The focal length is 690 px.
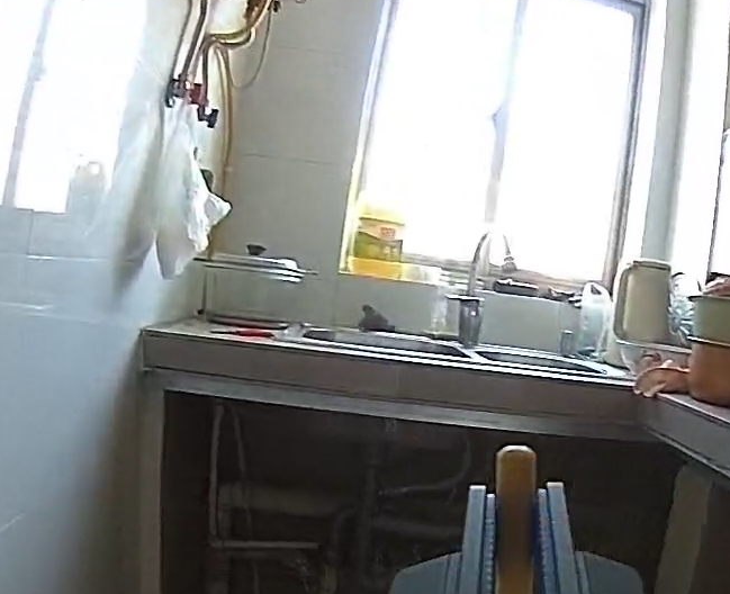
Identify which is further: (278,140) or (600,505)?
(278,140)

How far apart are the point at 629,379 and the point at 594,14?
4.134ft

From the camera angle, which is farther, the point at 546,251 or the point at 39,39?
the point at 546,251

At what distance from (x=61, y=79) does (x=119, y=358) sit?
0.519 meters

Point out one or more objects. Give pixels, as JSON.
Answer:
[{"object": "window", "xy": [503, 116]}]

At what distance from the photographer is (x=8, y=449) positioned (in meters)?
0.709

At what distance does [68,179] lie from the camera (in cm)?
81.6

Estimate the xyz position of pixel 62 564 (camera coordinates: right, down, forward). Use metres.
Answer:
(-0.444, 0.359, 0.864)

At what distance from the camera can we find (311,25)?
1796mm

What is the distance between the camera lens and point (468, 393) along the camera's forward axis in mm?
1242

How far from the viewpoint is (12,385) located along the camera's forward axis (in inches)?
28.38

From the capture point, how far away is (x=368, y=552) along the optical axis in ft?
5.189

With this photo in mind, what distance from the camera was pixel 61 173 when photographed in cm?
79.2

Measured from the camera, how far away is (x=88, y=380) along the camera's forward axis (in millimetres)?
970

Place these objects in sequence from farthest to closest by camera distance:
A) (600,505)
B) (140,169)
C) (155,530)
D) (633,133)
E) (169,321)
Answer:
1. (633,133)
2. (600,505)
3. (169,321)
4. (155,530)
5. (140,169)

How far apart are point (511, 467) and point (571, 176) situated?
6.406ft

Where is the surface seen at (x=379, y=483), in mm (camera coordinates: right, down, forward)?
(27, 431, 1578)

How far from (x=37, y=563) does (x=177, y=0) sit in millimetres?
887
